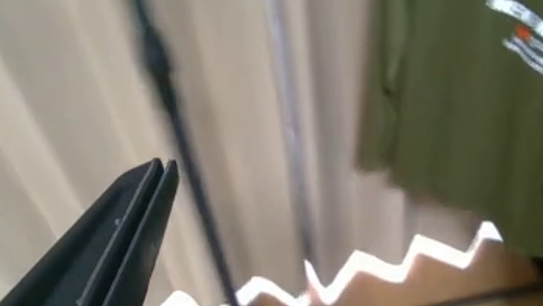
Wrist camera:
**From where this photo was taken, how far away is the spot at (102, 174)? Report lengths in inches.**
38.7 inches

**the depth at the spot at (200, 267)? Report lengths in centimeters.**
117.1 centimeters

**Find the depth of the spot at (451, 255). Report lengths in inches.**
49.5 inches

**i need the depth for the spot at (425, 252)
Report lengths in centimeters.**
127.6 centimeters

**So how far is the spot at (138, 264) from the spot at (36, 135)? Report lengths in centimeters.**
82.3 centimeters

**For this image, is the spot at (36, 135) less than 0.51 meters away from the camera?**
no

